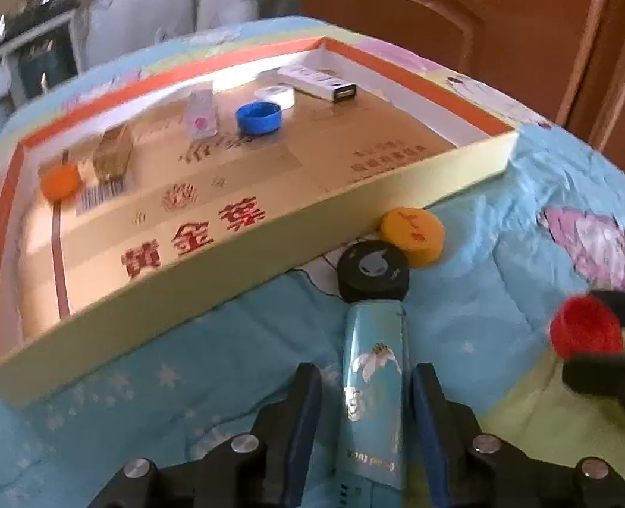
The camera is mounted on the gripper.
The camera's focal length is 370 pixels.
Can you tell how far the spot at column 351, row 457 is from the camera? (in inches) Answer in a sentence. The distance between the camera and the spot at column 351, row 457 comes out to 3.8 in.
Distance from the spot at column 351, row 457 to the spot at column 489, row 135? (in inches) Answer in a sentence. The distance from the spot at column 489, row 135 to the spot at column 351, row 457 is 7.9 in.
Camera distance of the spot at column 84, row 191? (in inches) Answer in a sentence. The spot at column 84, row 191 has a depth from the camera of 7.9 in.
